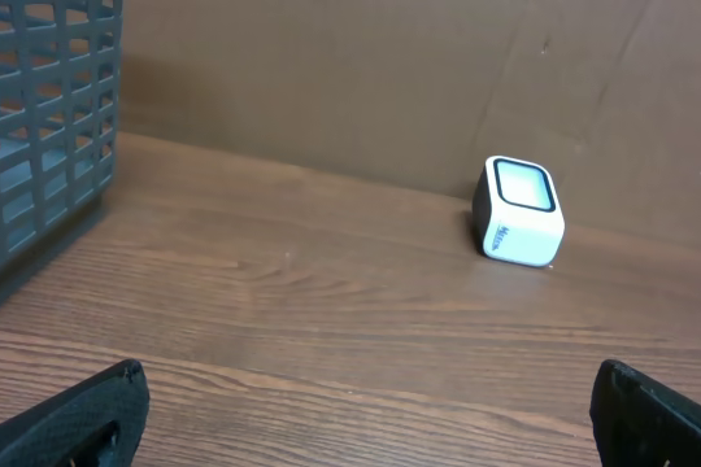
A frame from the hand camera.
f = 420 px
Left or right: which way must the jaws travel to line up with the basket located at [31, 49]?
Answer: left
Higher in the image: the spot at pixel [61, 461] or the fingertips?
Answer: the fingertips
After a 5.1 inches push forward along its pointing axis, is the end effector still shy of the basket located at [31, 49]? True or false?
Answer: true
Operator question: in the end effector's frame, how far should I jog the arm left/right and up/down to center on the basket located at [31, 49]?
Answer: left by 7.8 inches, up by 2.4 inches
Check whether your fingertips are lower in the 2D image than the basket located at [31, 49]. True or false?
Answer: true
